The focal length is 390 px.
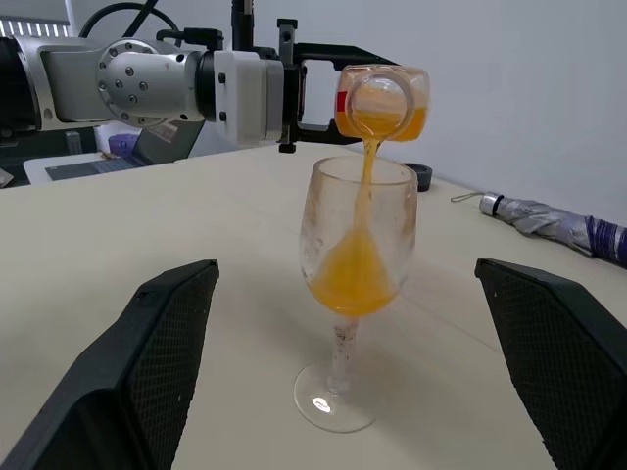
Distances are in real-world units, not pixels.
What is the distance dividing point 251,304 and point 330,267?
182 mm

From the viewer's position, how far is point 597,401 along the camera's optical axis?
0.06 meters

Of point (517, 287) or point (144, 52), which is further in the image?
point (144, 52)

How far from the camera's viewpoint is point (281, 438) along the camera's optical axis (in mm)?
256

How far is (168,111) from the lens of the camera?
0.839 feet

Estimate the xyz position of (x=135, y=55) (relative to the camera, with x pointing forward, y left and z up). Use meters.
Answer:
(0.240, 0.109, 0.114)

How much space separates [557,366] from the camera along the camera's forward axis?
71 mm

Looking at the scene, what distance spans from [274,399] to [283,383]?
0.62 inches

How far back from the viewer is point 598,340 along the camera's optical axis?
0.06 meters

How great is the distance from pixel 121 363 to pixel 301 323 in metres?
0.30

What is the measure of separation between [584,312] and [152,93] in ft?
0.84

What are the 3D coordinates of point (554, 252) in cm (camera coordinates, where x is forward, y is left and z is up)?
(51.4, -32.6, -2.1)

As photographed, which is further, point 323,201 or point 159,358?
point 323,201

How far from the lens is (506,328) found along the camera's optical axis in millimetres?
90

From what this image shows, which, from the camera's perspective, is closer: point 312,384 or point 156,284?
point 156,284

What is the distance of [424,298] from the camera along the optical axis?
0.41 meters

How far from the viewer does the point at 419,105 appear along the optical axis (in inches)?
8.24
